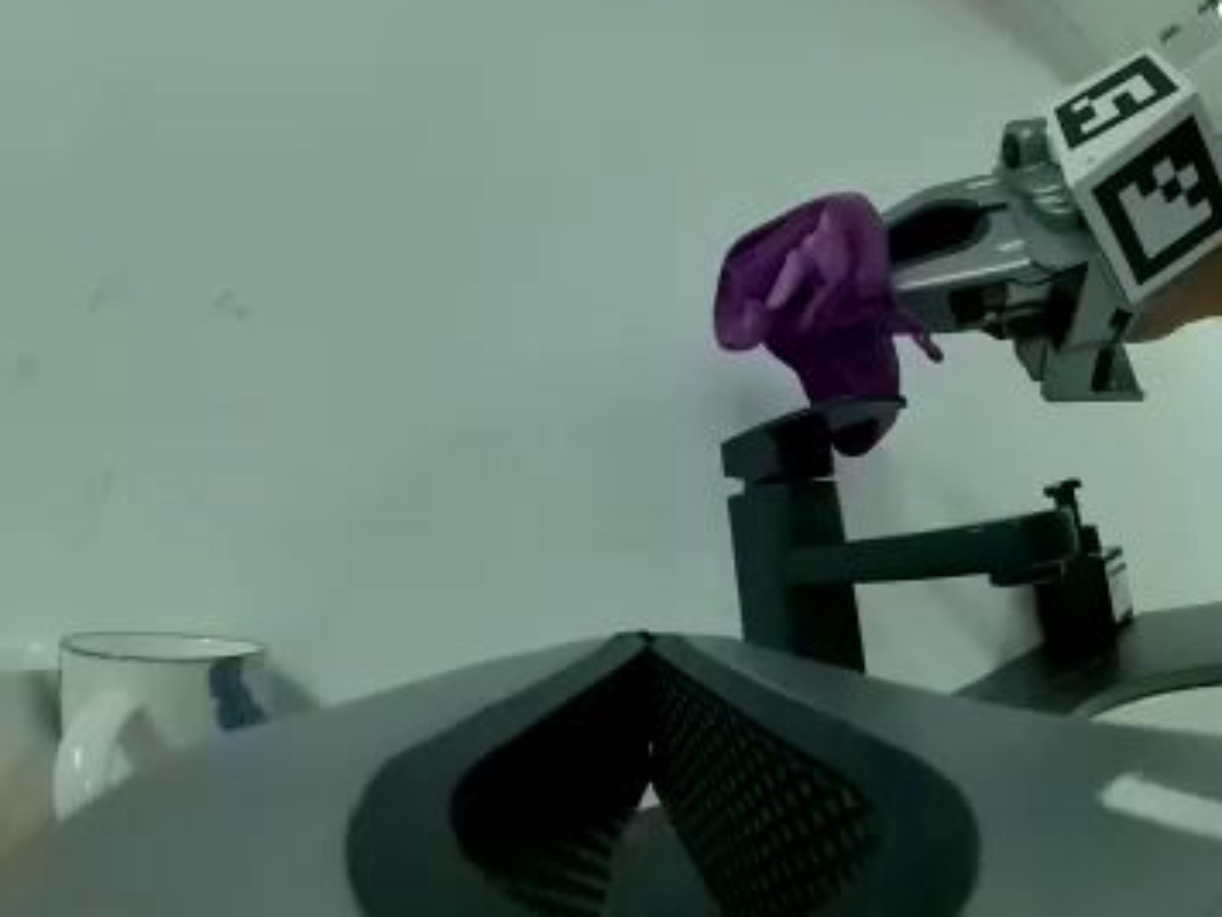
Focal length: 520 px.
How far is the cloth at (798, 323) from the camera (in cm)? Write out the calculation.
Real span ~ 7.8 cm
Edge pixels: (741, 349), (891, 281)
Span in pixels = sqrt((891 - 741)**2 + (349 - 281)**2) = 165 px
Depth = focal length * real span / span in pixels = 520 * 7.8 / 165 = 24.6 cm
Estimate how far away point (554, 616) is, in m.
0.24
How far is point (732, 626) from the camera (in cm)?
27.7
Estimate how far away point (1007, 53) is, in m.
1.16
